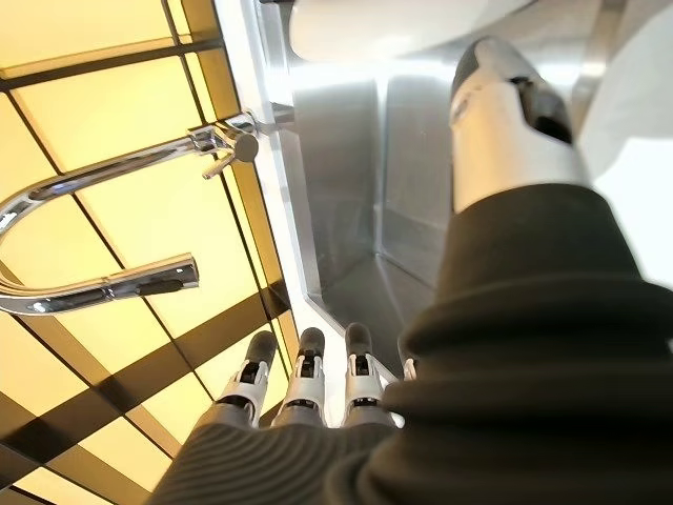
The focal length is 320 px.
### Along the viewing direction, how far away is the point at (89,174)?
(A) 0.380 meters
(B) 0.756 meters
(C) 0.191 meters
A

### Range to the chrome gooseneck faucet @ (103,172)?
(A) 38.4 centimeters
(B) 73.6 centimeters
A

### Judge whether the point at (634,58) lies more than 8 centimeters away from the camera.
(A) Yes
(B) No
A

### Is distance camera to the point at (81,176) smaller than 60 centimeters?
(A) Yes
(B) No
A

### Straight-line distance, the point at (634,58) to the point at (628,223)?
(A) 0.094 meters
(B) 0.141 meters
A

